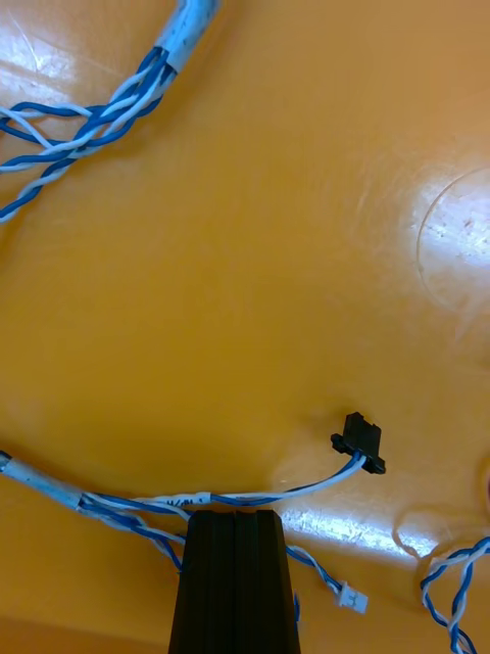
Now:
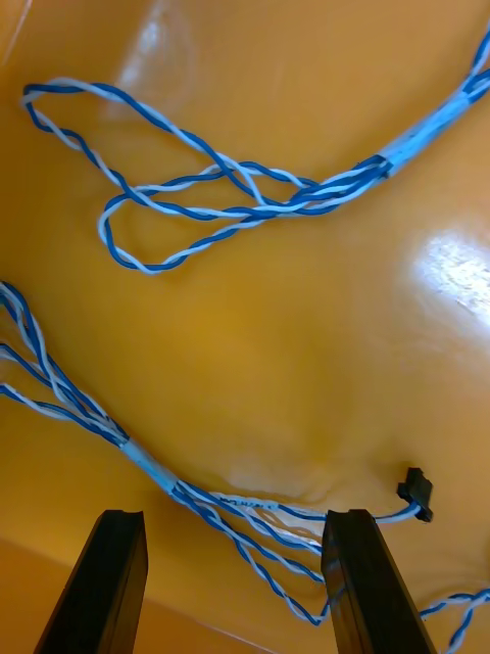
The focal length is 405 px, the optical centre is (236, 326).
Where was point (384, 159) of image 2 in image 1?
[161, 49]
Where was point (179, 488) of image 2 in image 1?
[88, 501]
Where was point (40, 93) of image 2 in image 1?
out of view
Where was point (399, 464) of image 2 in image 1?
[336, 413]
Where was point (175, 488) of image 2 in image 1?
[82, 502]
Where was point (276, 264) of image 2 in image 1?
[101, 215]
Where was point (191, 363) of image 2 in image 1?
[50, 354]
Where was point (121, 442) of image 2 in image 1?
[3, 463]
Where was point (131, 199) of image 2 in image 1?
out of view
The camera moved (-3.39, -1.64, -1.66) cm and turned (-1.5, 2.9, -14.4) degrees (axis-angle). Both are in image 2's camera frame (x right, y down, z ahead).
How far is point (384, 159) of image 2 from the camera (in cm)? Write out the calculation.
Match in image 1: (161, 49)
Lens distortion: small
With the camera's turn undone = (161, 49) rotated by (1.5, -2.9, 14.4) degrees = (213, 19)
Shift in x = 213 - 384 = -171 px
Pixels from centre = 213 - 236 = -23 px
Depth = (focal length * move right - pixels from centre * move ahead) / shift = (405 * (-3.39) - (-23) * (-1.66)) / (-171) = (-1372.95 - 38.18) / (-171) = -1411.13 / (-171) = 8.3 cm
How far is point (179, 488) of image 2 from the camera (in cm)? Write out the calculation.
Match in image 1: (88, 501)
Lens distortion: small
With the camera's turn undone = (88, 501) rotated by (1.5, -2.9, 14.4) degrees = (28, 447)
Shift in x = 28 - 179 = -151 px
Pixels from centre = 28 - 236 = -208 px
Depth = (focal length * move right - pixels from centre * move ahead) / shift = (405 * (-3.39) - (-208) * (-1.66)) / (-151) = (-1372.95 - 345.28) / (-151) = -1718.23 / (-151) = 11.4 cm
